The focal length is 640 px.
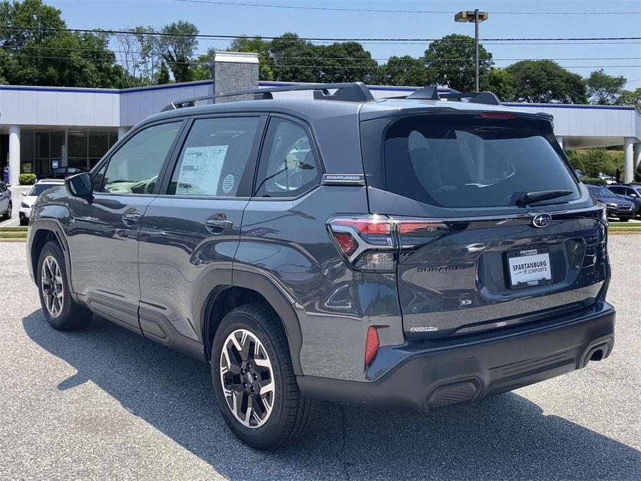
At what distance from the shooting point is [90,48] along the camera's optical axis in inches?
2980

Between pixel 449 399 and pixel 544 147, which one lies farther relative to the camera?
pixel 544 147

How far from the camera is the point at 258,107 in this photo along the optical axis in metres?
3.76

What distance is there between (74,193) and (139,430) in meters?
2.09

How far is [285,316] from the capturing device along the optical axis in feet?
10.4

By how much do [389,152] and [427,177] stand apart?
8.7 inches

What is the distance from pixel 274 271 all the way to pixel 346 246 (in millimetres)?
475

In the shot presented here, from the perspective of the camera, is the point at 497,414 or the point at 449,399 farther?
the point at 497,414

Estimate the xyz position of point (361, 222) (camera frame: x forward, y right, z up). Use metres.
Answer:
(2.89, 0.18, 0.08)

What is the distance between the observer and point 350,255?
2.89 metres

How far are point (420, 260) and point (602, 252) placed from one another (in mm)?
1381

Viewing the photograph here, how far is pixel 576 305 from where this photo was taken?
3516 millimetres

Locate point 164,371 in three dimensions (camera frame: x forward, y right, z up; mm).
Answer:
(4797, -1171, -986)

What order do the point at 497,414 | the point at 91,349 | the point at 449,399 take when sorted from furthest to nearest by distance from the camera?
the point at 91,349, the point at 497,414, the point at 449,399

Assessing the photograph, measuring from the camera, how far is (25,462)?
3.34 metres

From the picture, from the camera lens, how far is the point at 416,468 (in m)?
3.34

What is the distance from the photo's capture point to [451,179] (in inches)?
124

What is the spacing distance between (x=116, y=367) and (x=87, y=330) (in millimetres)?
1164

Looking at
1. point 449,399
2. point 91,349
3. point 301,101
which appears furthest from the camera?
point 91,349

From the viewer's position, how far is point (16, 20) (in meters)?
75.9

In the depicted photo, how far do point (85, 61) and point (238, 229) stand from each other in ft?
252

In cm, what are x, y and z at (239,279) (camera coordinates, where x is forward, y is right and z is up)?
(341, -43, -21)

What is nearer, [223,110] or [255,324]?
[255,324]
